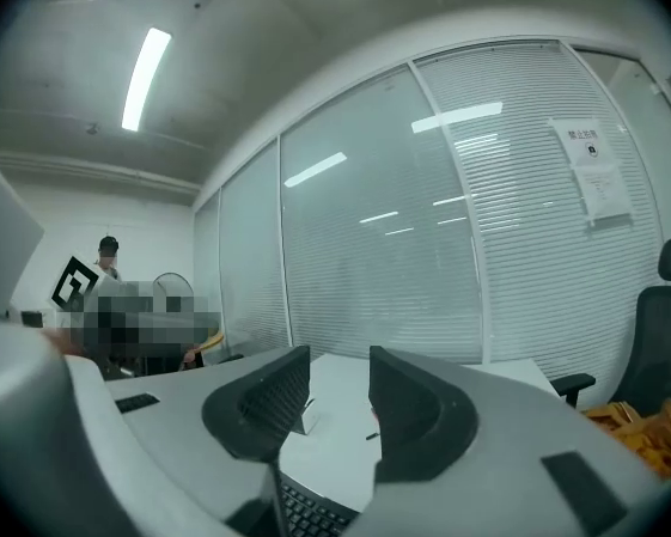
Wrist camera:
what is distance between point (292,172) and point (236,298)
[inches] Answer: about 46.1 inches
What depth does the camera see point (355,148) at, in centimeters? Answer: about 86.4 centimeters
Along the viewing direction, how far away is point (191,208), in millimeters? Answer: about 2272 millimeters
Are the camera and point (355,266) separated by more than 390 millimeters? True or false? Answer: true
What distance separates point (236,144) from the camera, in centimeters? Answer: about 156.1 centimeters
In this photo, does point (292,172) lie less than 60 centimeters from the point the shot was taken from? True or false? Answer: false
